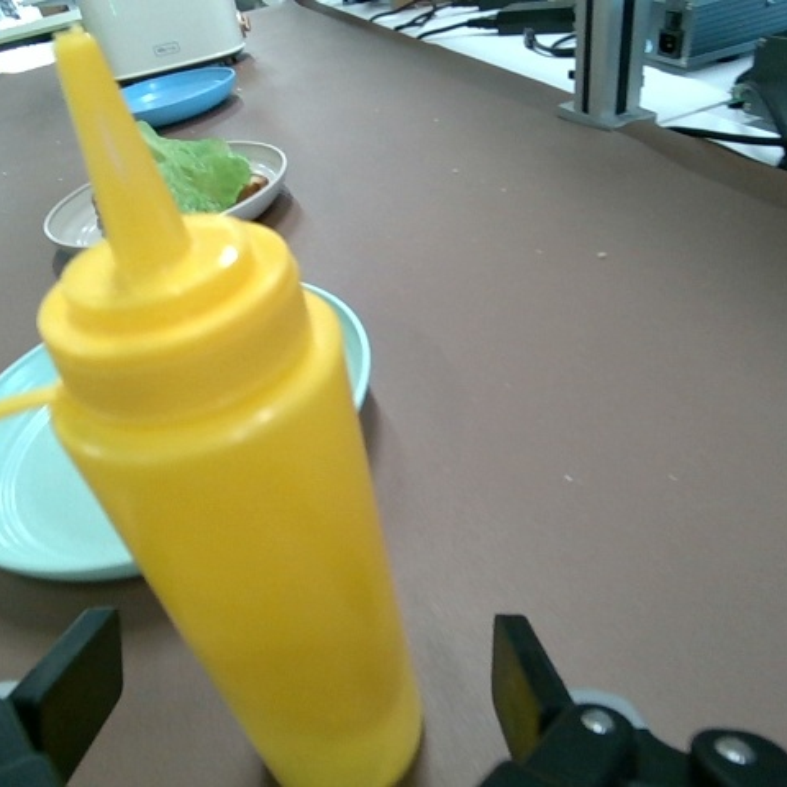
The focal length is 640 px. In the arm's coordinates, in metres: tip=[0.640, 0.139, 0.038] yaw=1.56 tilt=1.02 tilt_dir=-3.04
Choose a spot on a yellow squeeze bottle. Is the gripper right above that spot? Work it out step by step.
Yellow squeeze bottle: pixel (207, 422)
Where the gripper would land: (313, 627)
Offset right in the picture ≈ 0.009 m, after correcting for the viewing angle (in raw pixels, the point is left of the landing spot)
Offset up in the picture ≈ -0.028 m, after correcting for the viewing angle (in raw pixels, the point is above the landing spot)
Picture right, in the arm's axes = (cos(yaw), sin(yaw)) = (cos(1.56), sin(1.56)) = (0.011, 1.000)
Picture up, in the arm's axes = (-sin(yaw), cos(yaw)) = (-1.000, 0.011)
Move = offset right × picture right + offset up × picture up = 0.009 × (0.011, 1.000) + (-0.028) × (-1.000, 0.011) = (0.028, 0.009) m
New position = tip + move = (0.640, 0.139) + (0.028, 0.009) = (0.668, 0.148) m
Distance to move = √(0.028² + 0.009²) = 0.029 m
Lined up (within 0.02 m)? 0.029 ≥ 0.02, so no
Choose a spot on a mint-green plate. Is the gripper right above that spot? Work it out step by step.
Mint-green plate: pixel (13, 500)
Where the gripper would land: (313, 627)
Offset right in the picture ≈ -0.144 m
Offset up in the picture ≈ 0.095 m
Picture right, in the arm's axes = (cos(yaw), sin(yaw)) = (cos(1.56), sin(1.56)) = (0.011, 1.000)
Picture up, in the arm's axes = (-sin(yaw), cos(yaw)) = (-1.000, 0.011)
Move = offset right × picture right + offset up × picture up = -0.144 × (0.011, 1.000) + 0.095 × (-1.000, 0.011) = (-0.097, -0.143) m
New position = tip + move = (0.640, 0.139) + (-0.097, -0.143) = (0.543, -0.004) m
Distance to move = √((-0.097)² + (-0.143)²) = 0.173 m
Lined up (within 0.02 m)? 0.173 ≥ 0.02, so no
